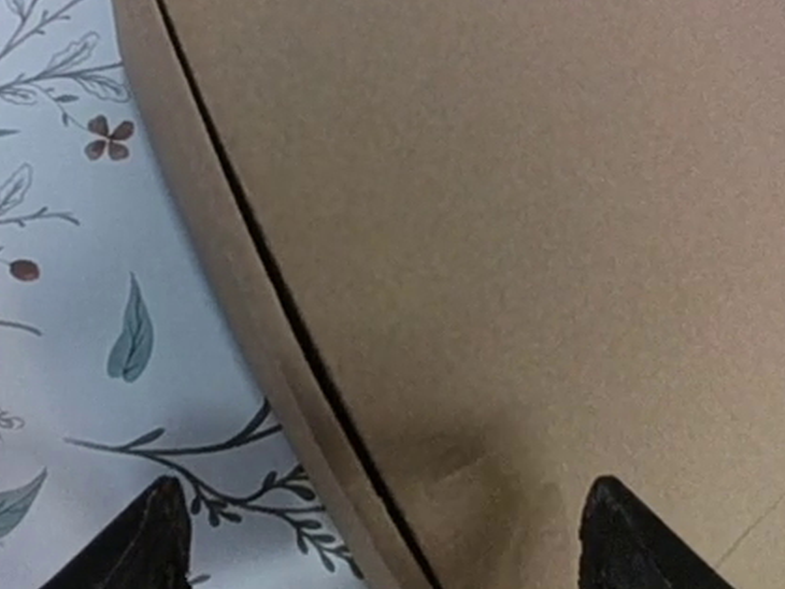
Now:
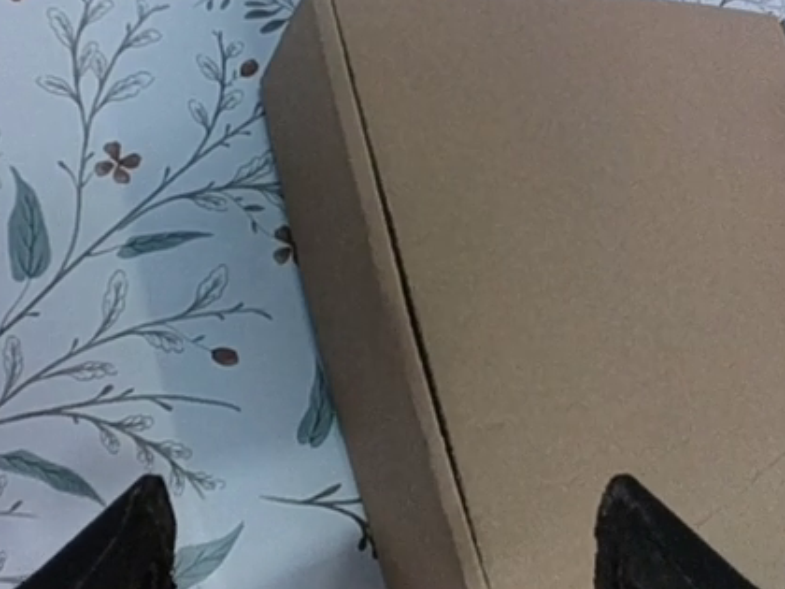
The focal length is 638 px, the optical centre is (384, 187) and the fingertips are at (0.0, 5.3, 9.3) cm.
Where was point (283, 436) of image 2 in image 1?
[89, 365]
